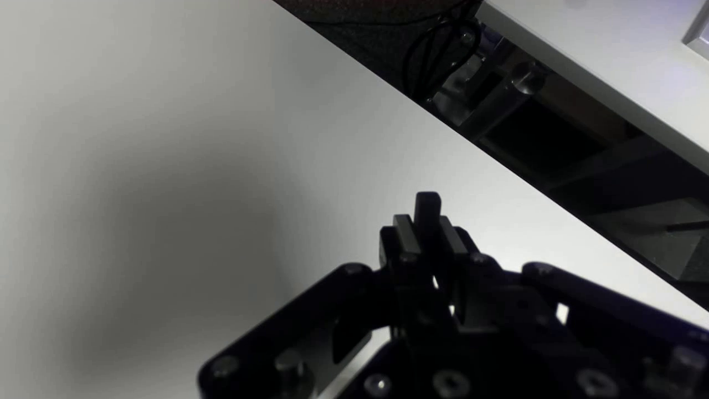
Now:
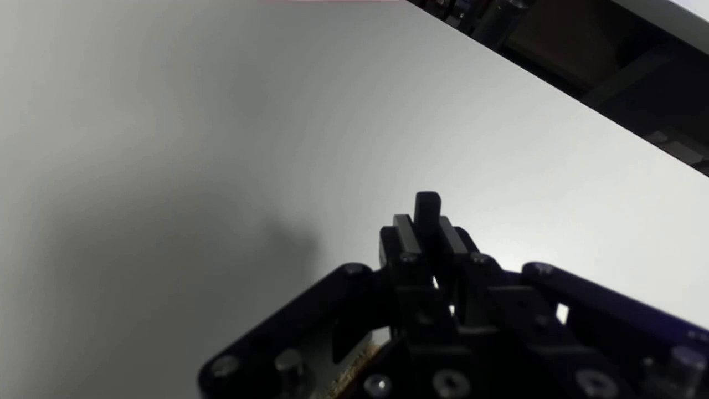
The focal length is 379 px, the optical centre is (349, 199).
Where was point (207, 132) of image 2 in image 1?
[230, 215]
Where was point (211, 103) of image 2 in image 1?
[235, 189]
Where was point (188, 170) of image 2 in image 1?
[212, 248]
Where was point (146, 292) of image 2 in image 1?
[172, 351]
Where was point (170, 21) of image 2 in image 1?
[206, 112]
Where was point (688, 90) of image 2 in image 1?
[684, 178]
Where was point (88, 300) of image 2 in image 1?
[126, 353]
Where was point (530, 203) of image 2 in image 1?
hidden
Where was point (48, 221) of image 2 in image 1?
[99, 285]
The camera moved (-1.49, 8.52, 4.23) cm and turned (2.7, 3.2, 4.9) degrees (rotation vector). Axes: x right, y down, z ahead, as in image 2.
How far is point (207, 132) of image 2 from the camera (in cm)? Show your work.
Match in image 1: (230, 215)
Lens distortion: small
Corrected for the turn = (230, 215) rotated by (-2.7, -3.2, -4.9) degrees = (208, 245)
Disparity in y = 245 - 132 = 113 px
Pixels from centre = 245 - 199 = 46 px
Depth = (focal length * move down - pixels from centre * move ahead) / disparity = (379 * 8.52 - 46 * 4.23) / 113 = (3229.08 - 194.58) / 113 = 3034.5 / 113 = 26.9 cm
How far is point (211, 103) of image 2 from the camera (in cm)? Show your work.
Match in image 1: (235, 189)
Lens distortion: small
Corrected for the turn = (235, 189) rotated by (-2.7, -3.2, -4.9) degrees = (212, 218)
Disparity in y = 218 - 103 = 115 px
Pixels from centre = 218 - 199 = 19 px
Depth = (focal length * move down - pixels from centre * move ahead) / disparity = (379 * 8.52 - 19 * 4.23) / 115 = (3229.08 - 80.37) / 115 = 3148.71 / 115 = 27.4 cm
